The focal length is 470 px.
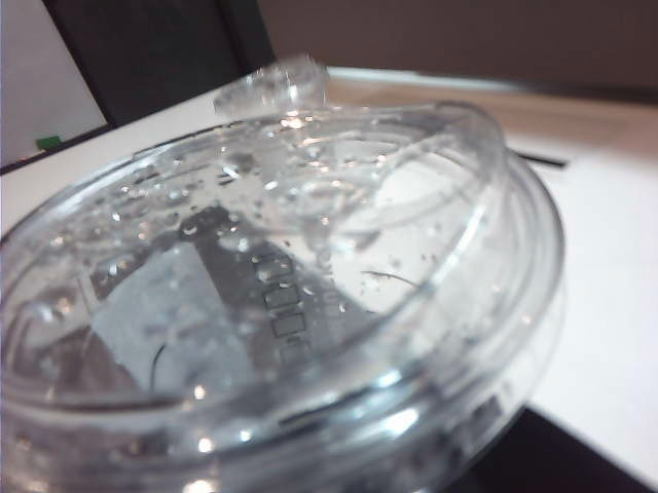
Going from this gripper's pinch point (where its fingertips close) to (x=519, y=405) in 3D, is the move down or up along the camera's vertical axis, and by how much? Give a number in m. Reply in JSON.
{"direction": "down", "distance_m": 0.037}

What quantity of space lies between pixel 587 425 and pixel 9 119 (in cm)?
275.7

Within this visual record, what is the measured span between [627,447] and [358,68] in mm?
707

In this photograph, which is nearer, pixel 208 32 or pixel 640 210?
pixel 640 210

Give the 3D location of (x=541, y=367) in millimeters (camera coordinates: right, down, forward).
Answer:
(103, 61, 234)

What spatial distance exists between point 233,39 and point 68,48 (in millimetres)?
1195

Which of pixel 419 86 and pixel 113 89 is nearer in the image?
pixel 419 86

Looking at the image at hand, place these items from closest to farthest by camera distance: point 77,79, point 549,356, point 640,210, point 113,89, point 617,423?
point 617,423
point 549,356
point 640,210
point 77,79
point 113,89

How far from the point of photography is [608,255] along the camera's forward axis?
288 mm

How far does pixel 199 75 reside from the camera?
313.4 centimetres

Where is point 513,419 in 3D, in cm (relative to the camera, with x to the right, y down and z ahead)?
(8.0, 7.8, 21.1)

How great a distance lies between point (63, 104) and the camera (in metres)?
2.40

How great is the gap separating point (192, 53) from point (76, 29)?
797mm

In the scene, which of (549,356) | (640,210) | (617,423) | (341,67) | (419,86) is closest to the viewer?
(617,423)

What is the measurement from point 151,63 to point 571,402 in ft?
10.08

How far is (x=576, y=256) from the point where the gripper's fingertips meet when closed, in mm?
257

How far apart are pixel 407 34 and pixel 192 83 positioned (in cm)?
277.3

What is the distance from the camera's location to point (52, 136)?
241.2 centimetres

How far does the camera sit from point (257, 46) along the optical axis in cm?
338.9

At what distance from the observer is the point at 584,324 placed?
0.816 feet

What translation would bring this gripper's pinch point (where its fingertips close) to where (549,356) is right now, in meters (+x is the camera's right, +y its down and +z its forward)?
(0.117, 0.019, 0.142)

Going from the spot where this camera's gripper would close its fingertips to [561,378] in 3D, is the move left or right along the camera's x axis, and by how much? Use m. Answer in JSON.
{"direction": "right", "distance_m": 0.118}

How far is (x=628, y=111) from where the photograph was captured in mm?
441

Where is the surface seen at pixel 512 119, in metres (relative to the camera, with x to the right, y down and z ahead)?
(0.188, -0.133, 0.496)

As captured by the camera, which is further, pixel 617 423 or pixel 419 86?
pixel 419 86

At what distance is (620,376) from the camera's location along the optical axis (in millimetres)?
218

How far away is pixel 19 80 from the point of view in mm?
2248
